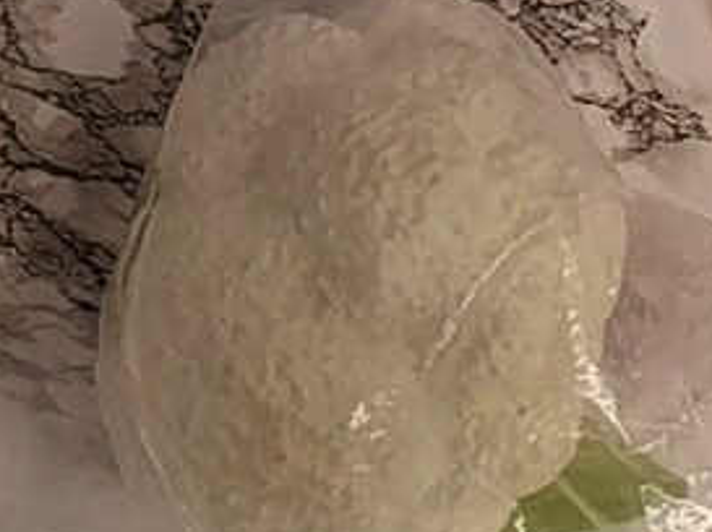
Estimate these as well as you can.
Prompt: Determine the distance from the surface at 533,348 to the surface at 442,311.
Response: About 15 mm

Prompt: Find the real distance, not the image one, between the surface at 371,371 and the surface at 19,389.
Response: About 79 mm

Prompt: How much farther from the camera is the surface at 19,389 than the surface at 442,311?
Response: About 37 mm

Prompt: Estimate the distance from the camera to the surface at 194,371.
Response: About 135 mm

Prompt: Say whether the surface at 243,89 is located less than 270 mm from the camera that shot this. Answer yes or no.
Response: Yes

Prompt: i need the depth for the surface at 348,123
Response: About 135 mm

